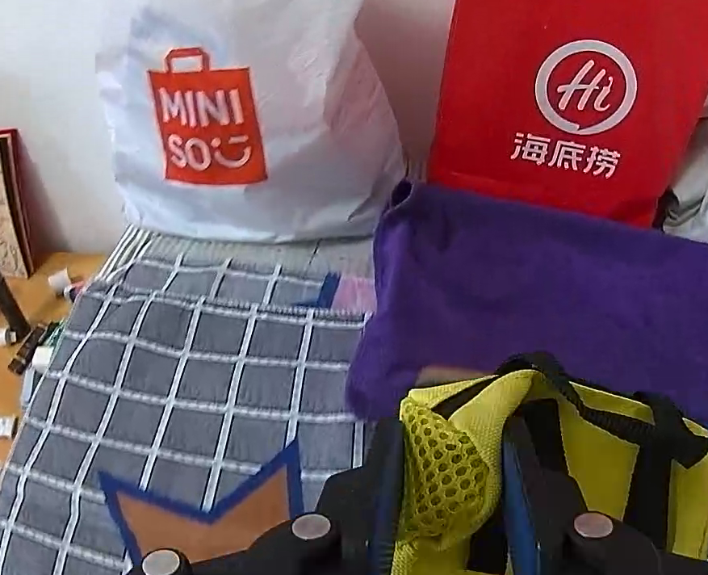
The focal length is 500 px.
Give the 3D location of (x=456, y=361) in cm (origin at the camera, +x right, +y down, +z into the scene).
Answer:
(6.8, 4.9, 32.3)

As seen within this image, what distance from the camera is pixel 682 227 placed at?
43.5 centimetres

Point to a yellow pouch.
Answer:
[587,497]

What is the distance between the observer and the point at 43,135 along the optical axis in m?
0.549

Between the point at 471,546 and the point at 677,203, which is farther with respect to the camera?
the point at 677,203

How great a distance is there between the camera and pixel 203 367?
32.9cm

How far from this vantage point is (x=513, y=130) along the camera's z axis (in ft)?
1.246

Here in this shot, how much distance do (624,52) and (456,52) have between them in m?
0.132

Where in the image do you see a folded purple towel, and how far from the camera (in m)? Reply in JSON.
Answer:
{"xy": [563, 302], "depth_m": 0.377}

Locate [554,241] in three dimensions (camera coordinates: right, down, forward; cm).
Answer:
(17.7, -4.2, 41.7)

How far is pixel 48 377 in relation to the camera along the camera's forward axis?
306 millimetres

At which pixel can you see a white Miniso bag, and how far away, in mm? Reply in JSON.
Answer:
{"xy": [240, 52], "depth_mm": 272}

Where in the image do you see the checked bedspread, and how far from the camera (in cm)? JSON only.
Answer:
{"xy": [174, 368], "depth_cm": 32.7}

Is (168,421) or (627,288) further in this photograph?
(627,288)

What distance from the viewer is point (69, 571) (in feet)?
0.713

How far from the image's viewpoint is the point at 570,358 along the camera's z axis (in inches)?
13.18

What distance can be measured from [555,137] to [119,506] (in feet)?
1.367

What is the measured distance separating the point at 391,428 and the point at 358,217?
1.000ft

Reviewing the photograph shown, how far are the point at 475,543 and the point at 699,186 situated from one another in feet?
1.516

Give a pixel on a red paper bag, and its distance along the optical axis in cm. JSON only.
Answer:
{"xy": [579, 76], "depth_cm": 33.4}

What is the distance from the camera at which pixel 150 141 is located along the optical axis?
13.56 inches

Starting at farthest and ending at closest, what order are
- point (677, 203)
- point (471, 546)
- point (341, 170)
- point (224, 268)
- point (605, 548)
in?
1. point (677, 203)
2. point (224, 268)
3. point (341, 170)
4. point (471, 546)
5. point (605, 548)
